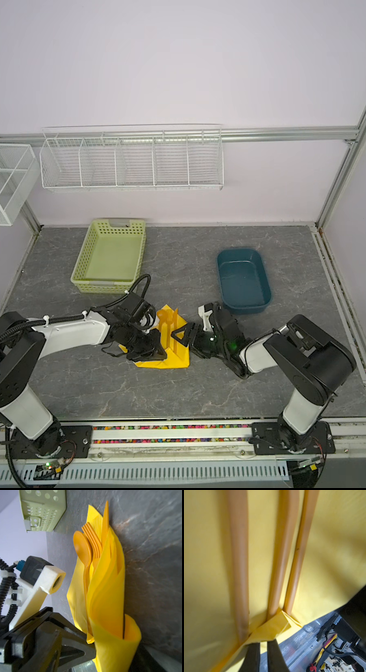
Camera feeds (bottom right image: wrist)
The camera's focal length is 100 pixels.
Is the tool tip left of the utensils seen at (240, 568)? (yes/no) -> no
